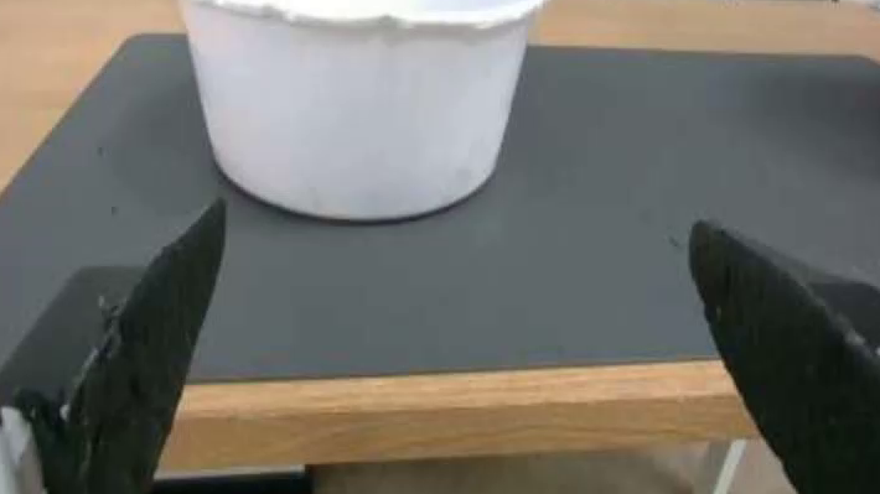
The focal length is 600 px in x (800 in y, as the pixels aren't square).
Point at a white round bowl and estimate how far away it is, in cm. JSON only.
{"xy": [357, 52], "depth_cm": 30.4}
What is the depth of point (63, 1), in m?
0.67
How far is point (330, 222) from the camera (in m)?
0.35
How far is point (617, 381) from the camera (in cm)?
27.6
